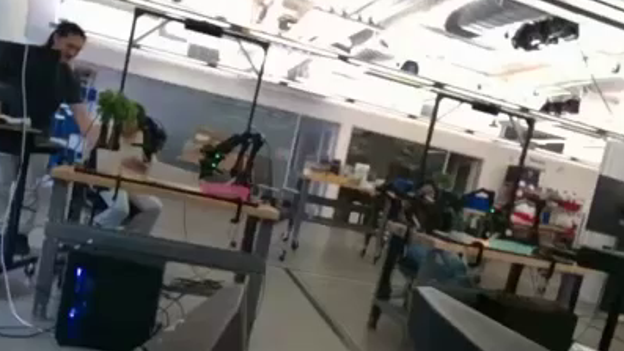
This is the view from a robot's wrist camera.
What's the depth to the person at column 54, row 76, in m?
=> 3.18
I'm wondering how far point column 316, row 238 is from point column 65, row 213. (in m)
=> 2.69
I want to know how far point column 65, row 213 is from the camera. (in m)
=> 2.84
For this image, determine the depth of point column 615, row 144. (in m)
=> 4.87
